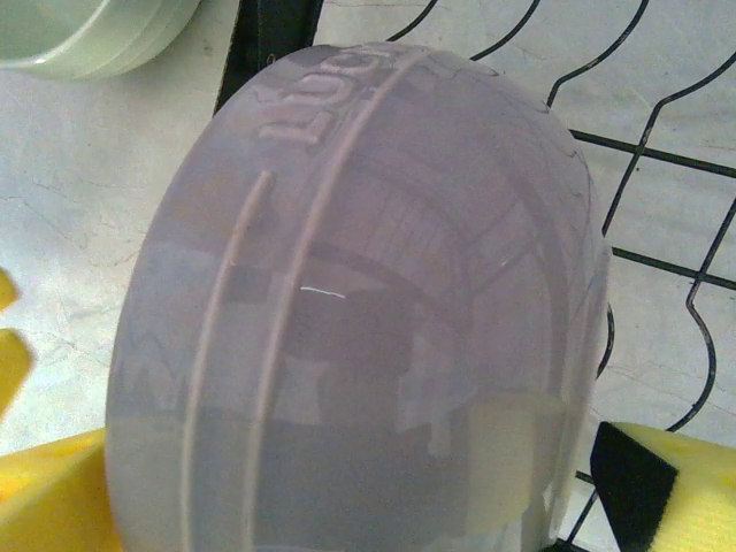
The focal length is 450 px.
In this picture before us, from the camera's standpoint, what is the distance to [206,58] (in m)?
0.237

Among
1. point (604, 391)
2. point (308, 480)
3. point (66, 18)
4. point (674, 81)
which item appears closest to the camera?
point (308, 480)

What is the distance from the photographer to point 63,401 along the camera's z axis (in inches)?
12.16

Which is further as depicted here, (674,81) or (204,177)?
(674,81)

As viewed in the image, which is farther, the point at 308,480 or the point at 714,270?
the point at 714,270

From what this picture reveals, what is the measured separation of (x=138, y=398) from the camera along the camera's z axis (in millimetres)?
61

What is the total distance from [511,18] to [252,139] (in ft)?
0.559

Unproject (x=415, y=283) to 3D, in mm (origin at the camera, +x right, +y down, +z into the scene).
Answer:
(7, 1, 61)

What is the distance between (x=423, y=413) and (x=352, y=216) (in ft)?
0.093

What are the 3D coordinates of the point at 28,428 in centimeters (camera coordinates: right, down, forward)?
(-24.3, 10.9, 32.5)

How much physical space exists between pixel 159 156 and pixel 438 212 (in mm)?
236

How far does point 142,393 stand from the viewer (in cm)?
6.1

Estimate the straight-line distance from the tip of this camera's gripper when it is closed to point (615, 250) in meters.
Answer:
0.150

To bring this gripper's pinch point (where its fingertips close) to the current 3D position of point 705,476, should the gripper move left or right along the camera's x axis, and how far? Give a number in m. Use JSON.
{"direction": "right", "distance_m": 0.050}

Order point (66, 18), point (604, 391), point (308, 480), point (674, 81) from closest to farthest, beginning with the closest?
1. point (308, 480)
2. point (674, 81)
3. point (604, 391)
4. point (66, 18)

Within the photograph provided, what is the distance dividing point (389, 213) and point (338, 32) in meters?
0.186

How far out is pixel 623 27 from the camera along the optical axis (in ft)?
0.581

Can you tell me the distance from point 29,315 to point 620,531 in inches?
14.01

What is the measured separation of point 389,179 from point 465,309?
0.021 meters

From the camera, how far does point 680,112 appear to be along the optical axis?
17.5 cm

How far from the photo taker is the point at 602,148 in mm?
185

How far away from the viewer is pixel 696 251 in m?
0.181

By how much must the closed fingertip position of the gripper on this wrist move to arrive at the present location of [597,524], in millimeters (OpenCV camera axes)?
(108, 80, 116)

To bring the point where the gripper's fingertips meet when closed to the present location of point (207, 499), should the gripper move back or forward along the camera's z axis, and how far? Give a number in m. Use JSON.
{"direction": "back", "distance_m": 0.035}

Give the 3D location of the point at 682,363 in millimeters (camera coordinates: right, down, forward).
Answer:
(134, 36, 188)

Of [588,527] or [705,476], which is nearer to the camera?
[705,476]

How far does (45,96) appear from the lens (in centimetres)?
27.4
